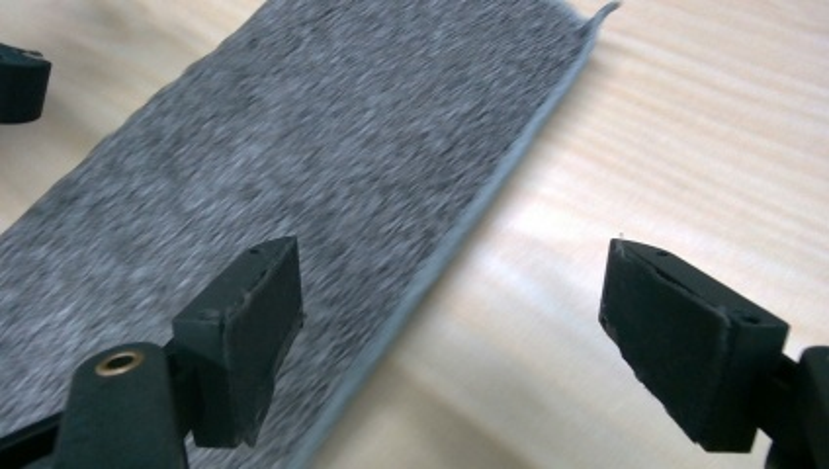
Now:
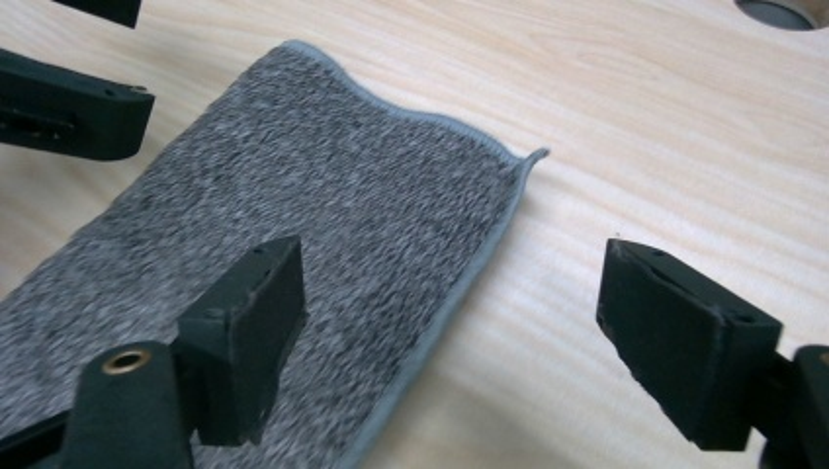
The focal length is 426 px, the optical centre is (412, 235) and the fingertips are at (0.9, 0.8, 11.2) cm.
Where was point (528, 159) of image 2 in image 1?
[600, 12]
